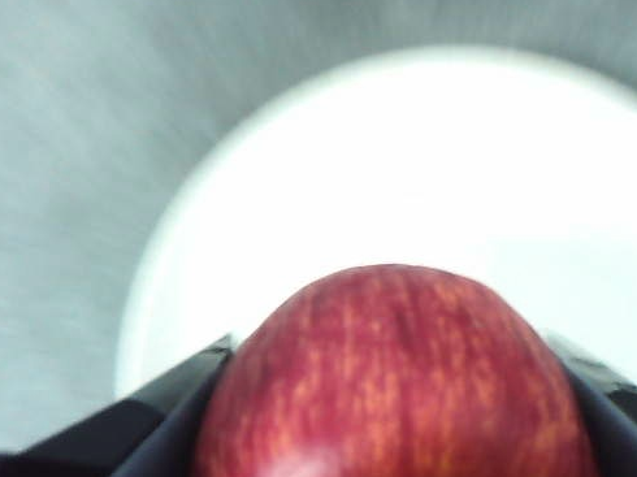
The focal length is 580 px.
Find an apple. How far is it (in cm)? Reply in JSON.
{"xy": [395, 380], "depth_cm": 8.2}
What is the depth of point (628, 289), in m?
0.19
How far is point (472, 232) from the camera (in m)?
0.20
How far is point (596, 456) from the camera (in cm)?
9.9
